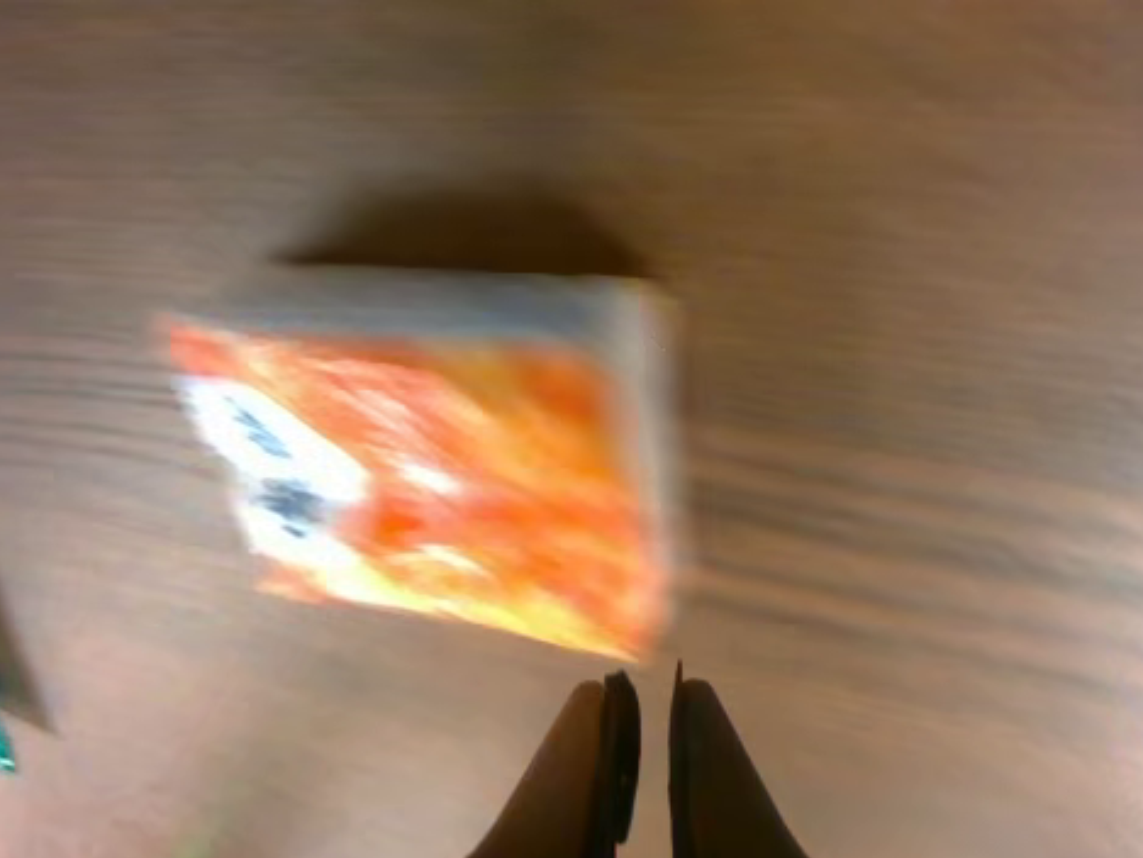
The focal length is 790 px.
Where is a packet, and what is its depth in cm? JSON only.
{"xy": [430, 405], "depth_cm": 10.4}
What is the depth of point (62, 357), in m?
0.167
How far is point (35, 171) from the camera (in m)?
0.144
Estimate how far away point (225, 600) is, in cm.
19.2
